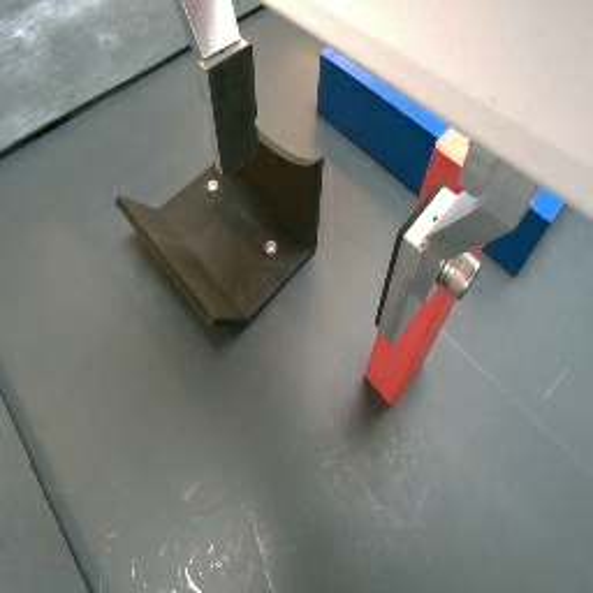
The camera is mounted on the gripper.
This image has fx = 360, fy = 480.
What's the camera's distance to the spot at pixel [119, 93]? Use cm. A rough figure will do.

It's about 40 centimeters away.

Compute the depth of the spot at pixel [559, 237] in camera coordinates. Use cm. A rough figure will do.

Roughly 31 centimeters from the viewpoint.

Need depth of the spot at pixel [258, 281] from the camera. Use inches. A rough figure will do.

Somewhere near 11 inches.

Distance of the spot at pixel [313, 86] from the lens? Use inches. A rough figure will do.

I'd estimate 16 inches.

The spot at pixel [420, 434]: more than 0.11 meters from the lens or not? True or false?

True.

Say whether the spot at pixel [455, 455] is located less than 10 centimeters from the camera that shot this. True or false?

False.

